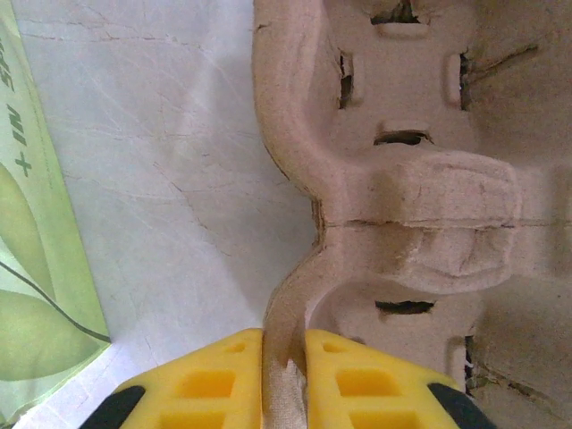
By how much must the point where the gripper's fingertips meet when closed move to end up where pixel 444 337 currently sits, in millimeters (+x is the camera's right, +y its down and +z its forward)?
(55, 7, 27)

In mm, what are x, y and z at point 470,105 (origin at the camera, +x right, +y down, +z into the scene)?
(71, -41, 130)

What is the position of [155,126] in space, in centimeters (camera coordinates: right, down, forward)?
(-5.3, -3.7, 14.6)

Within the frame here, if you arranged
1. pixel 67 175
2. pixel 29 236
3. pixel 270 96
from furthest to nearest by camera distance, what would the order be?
pixel 67 175 → pixel 29 236 → pixel 270 96

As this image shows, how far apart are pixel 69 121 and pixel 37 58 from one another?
0.097 ft

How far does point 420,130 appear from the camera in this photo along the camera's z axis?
12.2 cm

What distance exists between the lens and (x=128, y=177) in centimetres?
14.5

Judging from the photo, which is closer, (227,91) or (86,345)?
(86,345)

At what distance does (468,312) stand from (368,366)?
0.067m

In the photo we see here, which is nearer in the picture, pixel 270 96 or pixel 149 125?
pixel 270 96

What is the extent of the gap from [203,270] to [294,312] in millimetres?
71

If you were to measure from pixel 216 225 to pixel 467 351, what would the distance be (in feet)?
0.347

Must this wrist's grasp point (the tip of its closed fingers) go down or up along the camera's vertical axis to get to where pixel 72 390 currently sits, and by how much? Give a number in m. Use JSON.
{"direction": "down", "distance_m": 0.036}

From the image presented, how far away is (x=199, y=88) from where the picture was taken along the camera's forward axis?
5.83 inches

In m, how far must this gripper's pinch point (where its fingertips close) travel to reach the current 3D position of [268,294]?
0.055

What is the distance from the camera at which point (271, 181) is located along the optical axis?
14.9 cm

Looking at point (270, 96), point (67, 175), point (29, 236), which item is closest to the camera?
point (270, 96)

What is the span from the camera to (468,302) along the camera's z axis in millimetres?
117

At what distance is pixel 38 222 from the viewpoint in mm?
110

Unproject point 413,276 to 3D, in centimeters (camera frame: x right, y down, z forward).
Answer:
(3.3, 1.5, 8.6)

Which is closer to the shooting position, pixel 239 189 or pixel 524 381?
pixel 524 381

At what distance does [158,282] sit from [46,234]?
46 mm

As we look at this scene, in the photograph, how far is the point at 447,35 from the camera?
0.130m

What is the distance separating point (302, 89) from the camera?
80mm

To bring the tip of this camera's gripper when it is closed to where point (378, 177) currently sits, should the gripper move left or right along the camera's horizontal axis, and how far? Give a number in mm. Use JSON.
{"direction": "right", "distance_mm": 23}

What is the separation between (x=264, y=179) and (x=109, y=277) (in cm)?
7.6

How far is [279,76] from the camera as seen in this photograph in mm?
78
